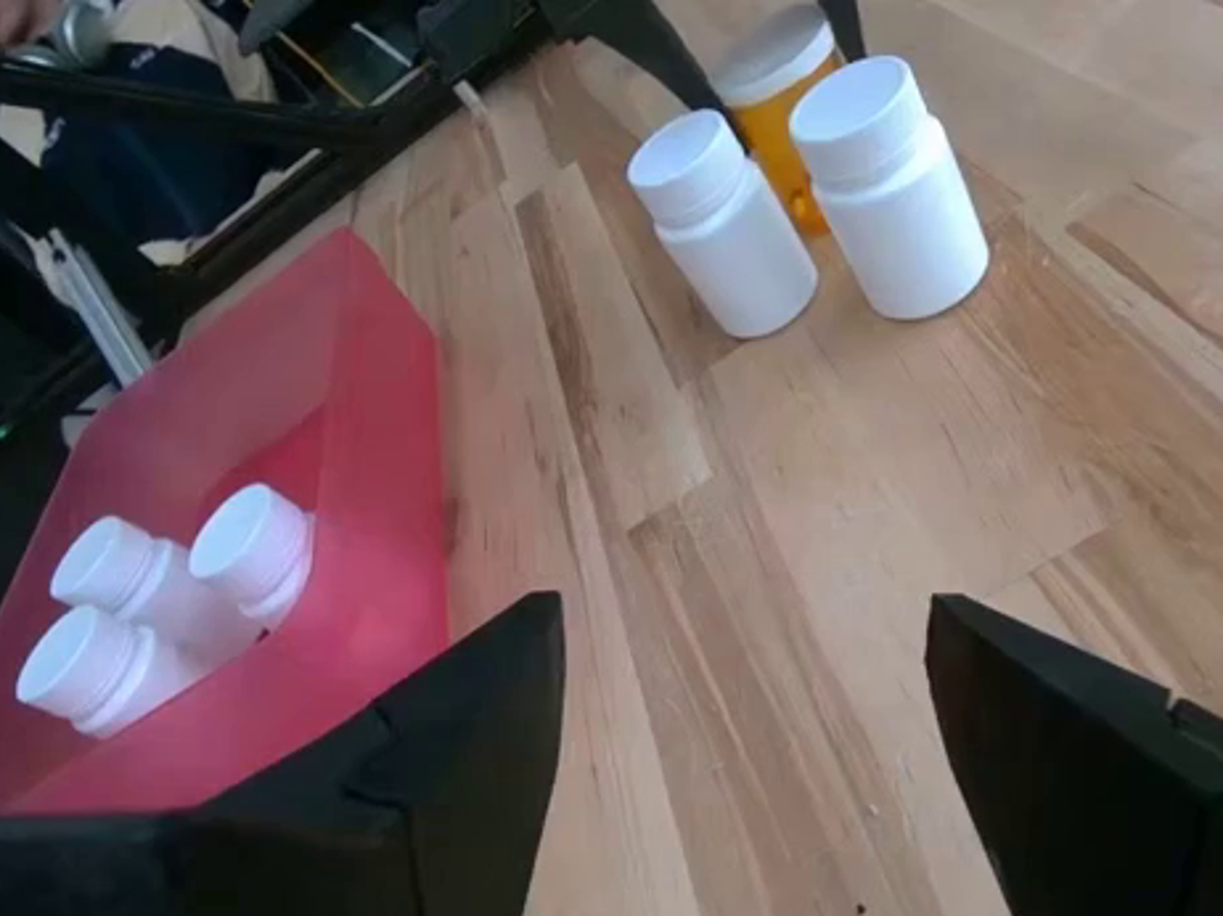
- the white bottle at 869,141 end-to-end length (mm): 76
- which farther the orange-bodied bottle at 782,62 vs the white bottle at 869,141: orange-bodied bottle
- width of the white bottle at 869,141 in scene (mm): 38
